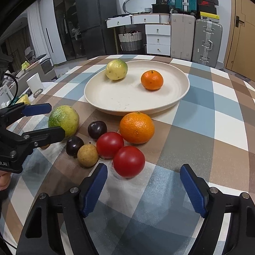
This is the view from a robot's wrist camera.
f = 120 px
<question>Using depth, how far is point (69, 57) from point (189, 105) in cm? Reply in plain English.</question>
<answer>Approximately 387.7 cm.</answer>
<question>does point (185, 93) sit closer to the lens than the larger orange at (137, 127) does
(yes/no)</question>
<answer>no</answer>
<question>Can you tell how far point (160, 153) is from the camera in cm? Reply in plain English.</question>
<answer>Somewhere near 13.3 cm.</answer>
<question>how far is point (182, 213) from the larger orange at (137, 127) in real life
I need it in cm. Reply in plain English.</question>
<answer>I'd say 10.0 cm.</answer>
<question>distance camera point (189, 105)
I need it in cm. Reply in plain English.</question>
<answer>Roughly 17.9 cm from the viewpoint.</answer>
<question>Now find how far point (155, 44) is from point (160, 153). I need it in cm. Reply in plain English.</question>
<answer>About 201.4 cm, straight-line.</answer>
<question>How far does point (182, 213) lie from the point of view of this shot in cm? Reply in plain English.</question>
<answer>The camera is 8.5 cm from point (182, 213).</answer>
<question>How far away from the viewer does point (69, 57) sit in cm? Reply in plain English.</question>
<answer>It's roughly 285.9 cm from the lens.</answer>
